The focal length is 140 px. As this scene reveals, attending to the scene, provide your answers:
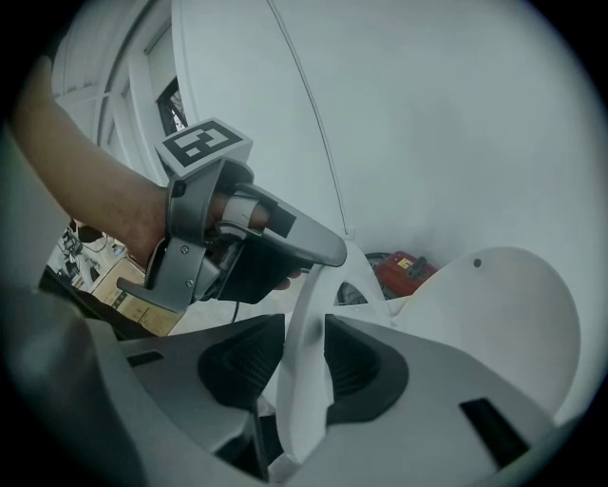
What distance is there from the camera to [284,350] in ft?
0.32

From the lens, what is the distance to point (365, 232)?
0.80 m

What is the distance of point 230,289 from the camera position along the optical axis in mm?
131

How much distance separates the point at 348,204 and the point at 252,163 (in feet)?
1.88

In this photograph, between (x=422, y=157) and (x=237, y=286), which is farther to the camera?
(x=422, y=157)

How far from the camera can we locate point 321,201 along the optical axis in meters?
0.75

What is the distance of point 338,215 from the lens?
0.78 m

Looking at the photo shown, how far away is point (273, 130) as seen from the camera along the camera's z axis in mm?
578

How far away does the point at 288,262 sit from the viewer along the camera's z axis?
0.14 m

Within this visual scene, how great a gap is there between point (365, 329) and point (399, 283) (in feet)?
1.88

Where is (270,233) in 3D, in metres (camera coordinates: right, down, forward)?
(-0.023, -0.007, 0.093)

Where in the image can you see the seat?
[311,315]

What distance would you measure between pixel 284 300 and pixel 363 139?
3.440 ft

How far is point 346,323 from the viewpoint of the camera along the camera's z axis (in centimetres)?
8.5

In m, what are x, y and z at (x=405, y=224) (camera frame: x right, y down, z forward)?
(0.551, -0.114, 0.694)

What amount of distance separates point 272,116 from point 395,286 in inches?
37.10

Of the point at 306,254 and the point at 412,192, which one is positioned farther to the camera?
the point at 412,192

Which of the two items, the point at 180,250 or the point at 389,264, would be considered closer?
the point at 180,250
